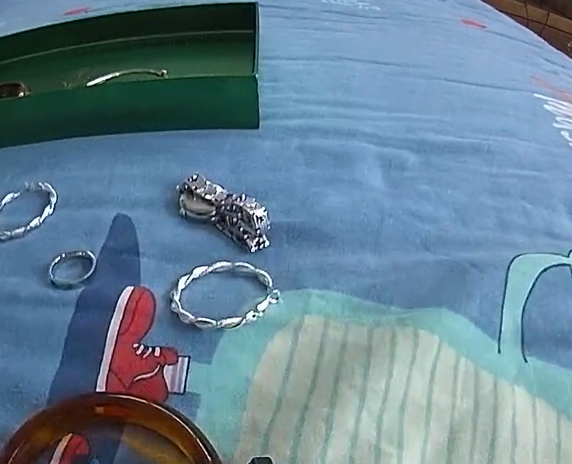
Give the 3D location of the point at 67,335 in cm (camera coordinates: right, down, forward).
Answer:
(-8.0, 3.6, 15.8)

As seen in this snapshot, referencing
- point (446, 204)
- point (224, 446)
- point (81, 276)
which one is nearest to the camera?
point (224, 446)

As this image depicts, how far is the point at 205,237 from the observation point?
200 millimetres

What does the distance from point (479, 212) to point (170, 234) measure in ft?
0.489

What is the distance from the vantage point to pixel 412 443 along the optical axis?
13.6 cm

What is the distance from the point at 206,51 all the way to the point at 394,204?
0.256 m

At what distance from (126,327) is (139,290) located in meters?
0.018

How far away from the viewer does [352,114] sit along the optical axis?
298 millimetres

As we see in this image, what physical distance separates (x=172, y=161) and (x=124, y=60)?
20.4 centimetres

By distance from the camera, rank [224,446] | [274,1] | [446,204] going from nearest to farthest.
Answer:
[224,446], [446,204], [274,1]

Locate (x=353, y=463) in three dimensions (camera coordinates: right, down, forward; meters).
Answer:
(0.023, 0.067, 0.130)

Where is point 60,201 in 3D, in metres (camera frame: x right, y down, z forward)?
(-0.110, -0.019, 0.218)

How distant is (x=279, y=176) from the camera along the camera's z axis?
236 millimetres

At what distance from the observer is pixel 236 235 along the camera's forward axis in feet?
0.657

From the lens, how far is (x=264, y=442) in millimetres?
134

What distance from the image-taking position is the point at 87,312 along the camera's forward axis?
0.166 metres

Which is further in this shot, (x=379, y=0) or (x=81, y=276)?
(x=379, y=0)

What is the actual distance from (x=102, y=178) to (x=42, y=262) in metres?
0.062

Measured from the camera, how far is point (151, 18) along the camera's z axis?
424mm

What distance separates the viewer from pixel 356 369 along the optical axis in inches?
6.00

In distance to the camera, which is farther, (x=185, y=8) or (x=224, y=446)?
(x=185, y=8)

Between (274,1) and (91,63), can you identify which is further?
(274,1)

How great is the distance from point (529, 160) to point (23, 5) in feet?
3.001
